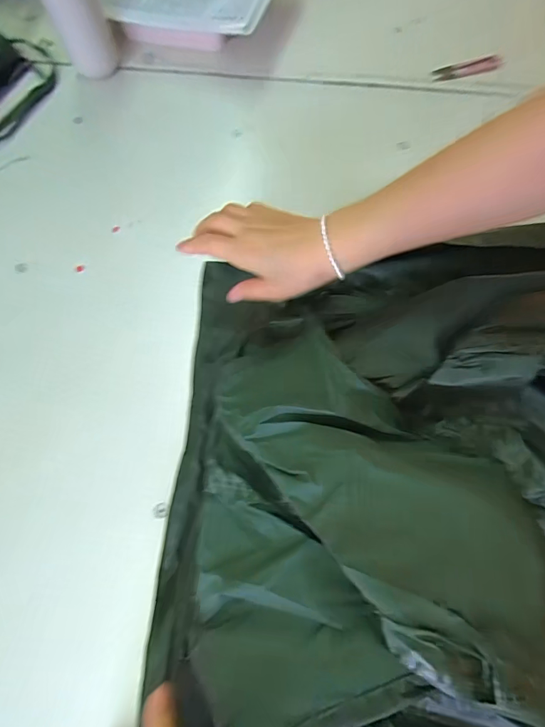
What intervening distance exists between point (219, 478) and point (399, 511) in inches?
6.00

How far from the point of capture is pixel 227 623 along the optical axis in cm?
32.5

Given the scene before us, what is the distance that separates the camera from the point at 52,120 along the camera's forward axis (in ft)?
1.82

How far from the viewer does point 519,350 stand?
33.9cm

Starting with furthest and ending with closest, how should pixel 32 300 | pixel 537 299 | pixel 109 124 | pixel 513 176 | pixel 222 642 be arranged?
pixel 109 124, pixel 32 300, pixel 537 299, pixel 222 642, pixel 513 176

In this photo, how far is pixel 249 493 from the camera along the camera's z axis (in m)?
0.34

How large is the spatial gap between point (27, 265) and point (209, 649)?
0.45 metres

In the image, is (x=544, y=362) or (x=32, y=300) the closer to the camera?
(x=544, y=362)

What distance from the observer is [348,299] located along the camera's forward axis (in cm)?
44.4

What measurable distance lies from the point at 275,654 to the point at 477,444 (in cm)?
25.4

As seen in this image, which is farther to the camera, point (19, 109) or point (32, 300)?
point (19, 109)

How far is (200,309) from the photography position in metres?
0.45

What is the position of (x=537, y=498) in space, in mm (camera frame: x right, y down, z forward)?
(237, 121, 356)

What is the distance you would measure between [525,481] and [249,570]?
25.9 centimetres

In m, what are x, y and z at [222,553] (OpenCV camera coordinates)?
(-0.041, 0.157, 0.328)

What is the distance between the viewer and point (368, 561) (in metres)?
0.27

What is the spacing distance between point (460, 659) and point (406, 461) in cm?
13.1

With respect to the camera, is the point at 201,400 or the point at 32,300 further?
the point at 32,300

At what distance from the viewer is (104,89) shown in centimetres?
56.9

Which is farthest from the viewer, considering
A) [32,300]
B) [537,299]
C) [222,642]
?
[32,300]

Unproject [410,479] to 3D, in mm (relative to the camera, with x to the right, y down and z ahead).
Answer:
(106, 90, 306)

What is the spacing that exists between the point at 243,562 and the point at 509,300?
33.5cm

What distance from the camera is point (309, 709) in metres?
0.30
